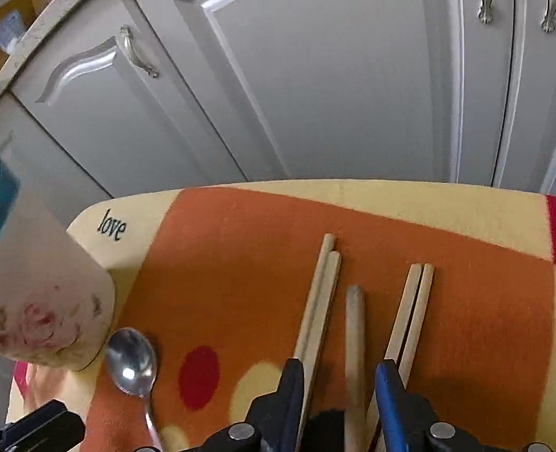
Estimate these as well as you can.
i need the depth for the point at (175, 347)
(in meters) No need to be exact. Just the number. 0.18
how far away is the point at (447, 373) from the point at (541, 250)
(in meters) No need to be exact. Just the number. 0.08
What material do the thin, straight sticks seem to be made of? They seem to be made of wood.
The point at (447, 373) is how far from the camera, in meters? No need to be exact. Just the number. 0.11
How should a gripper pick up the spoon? Pinch it gently by the handle.
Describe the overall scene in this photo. A colourful orange, yellow and red patterned surface holds several thin sticks and a metal spoon, with a rounded white object at the left edge. Dark gripper parts reach in from the bottom of the view. Grey panelled cabinet doors with metal handles stand in the background.
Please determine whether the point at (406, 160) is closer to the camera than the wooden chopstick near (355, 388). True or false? false
